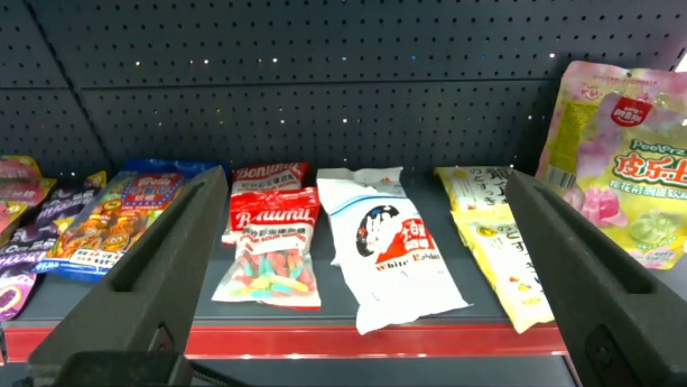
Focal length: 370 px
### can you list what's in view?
there are several colourful bags of sweets and snacks on a dark shelf with a red front edge, a black pegboard behind them, and two dark gripper fingers.

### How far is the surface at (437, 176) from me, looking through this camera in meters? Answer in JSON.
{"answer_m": 0.65}

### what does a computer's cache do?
keeps often-used data handy for quick access

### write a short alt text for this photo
gripper facing a row of packaged treats

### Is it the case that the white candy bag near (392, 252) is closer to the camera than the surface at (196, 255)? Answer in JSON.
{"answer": false}

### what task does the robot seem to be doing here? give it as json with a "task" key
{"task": "picking or restocking bagged snacks on a shelf"}

